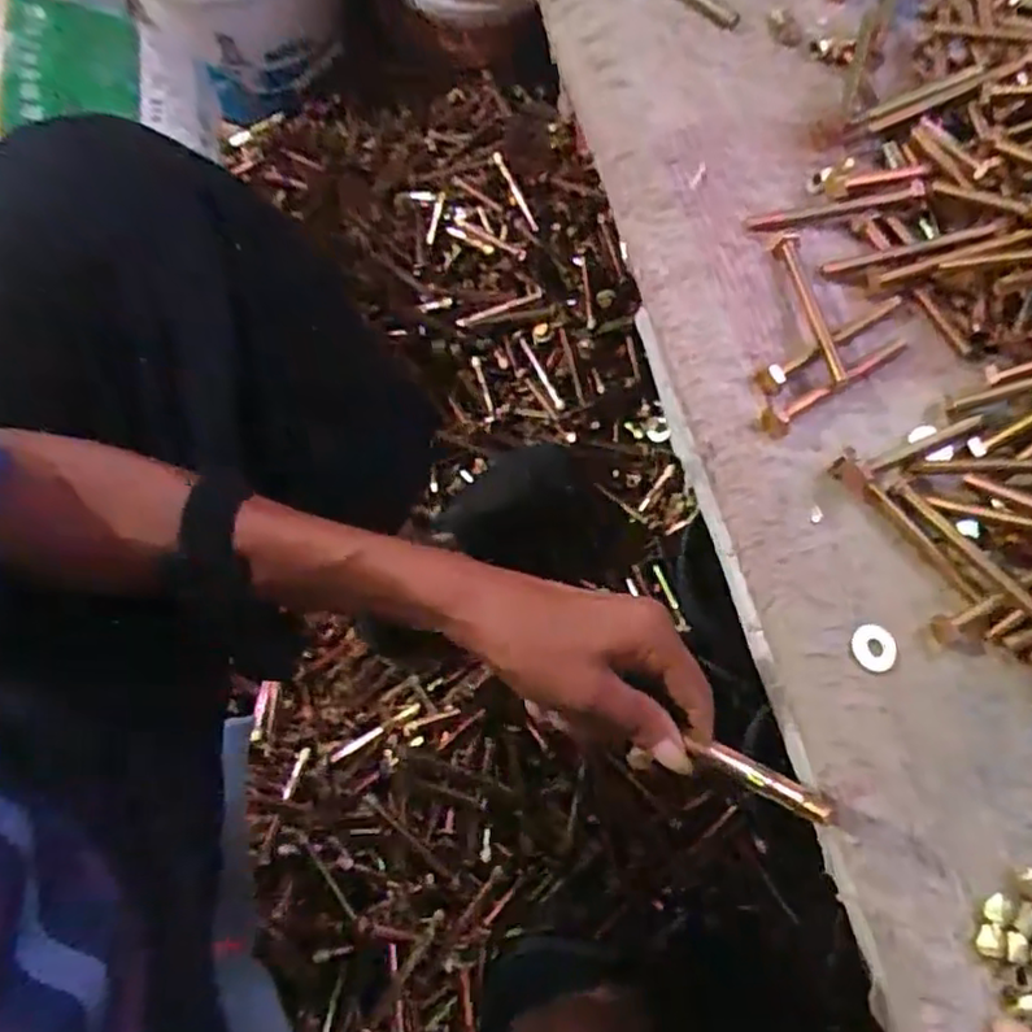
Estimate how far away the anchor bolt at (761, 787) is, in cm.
36.3
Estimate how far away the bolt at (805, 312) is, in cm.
45.7
